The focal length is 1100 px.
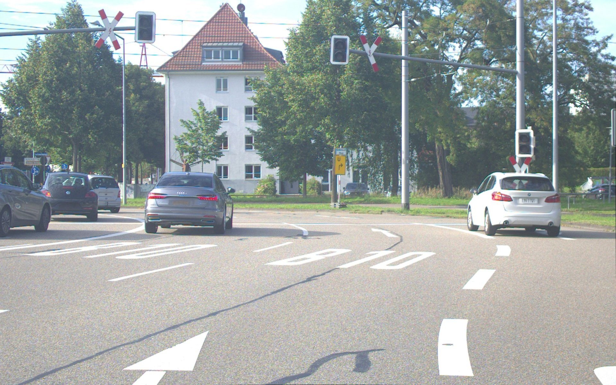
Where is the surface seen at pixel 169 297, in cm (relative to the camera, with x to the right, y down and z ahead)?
(-161, 128, 1298)

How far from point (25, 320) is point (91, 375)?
9.62ft

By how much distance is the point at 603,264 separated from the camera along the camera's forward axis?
729 inches

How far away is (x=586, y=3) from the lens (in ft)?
218

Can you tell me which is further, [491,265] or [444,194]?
[444,194]

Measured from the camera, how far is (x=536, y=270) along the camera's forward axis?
17229 mm

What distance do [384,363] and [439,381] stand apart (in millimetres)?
875

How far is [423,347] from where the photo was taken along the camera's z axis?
9.63 metres

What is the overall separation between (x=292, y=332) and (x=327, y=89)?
135 ft

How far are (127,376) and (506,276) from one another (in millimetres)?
8943

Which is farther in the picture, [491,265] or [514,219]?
[514,219]

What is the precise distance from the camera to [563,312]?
11.9m

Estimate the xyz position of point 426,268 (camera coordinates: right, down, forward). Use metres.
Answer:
(1.91, 1.24, 17.37)

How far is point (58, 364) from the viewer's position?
27.8 ft

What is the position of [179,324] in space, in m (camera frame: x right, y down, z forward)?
(-1.25, 1.33, 10.79)

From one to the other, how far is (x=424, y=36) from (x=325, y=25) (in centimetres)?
764

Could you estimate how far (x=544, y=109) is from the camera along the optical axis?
64.0 meters

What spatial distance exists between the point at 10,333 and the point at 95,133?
2148 inches

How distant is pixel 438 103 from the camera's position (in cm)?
5558

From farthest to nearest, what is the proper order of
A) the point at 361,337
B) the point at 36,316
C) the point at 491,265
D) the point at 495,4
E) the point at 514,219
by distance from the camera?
the point at 495,4 → the point at 514,219 → the point at 491,265 → the point at 36,316 → the point at 361,337

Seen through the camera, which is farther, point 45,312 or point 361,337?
point 45,312

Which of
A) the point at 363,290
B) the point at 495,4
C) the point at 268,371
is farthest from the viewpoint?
the point at 495,4

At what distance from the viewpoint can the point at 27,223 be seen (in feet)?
78.8
